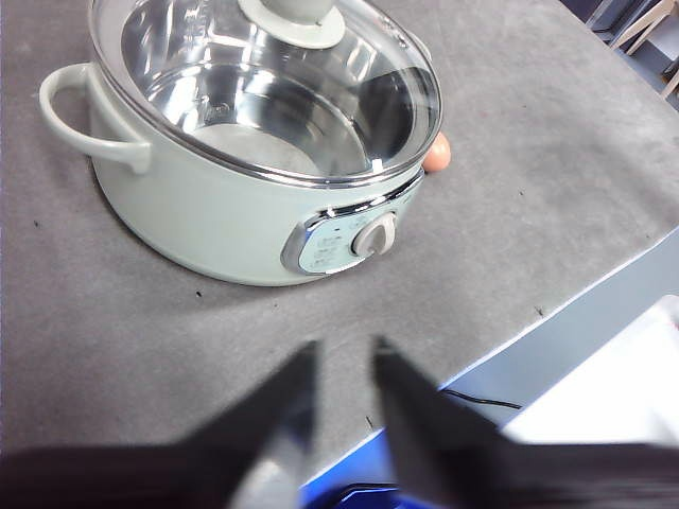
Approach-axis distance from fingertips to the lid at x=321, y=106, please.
About 34.3 centimetres
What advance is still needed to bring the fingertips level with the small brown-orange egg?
About 41.4 centimetres
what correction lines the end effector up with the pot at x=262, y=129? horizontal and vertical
8.1 centimetres to the left / 2.3 centimetres up
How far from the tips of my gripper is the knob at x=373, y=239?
About 20.7 centimetres
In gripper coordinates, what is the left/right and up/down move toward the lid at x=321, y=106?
2.3 centimetres to the left / 4.5 centimetres up
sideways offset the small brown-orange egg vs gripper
9.8 centimetres to the right
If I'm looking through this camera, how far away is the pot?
About 45.9 centimetres
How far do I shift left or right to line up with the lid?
2.3 centimetres to the left
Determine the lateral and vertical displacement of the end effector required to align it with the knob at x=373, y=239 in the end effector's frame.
1.9 centimetres to the right / 3.5 centimetres down
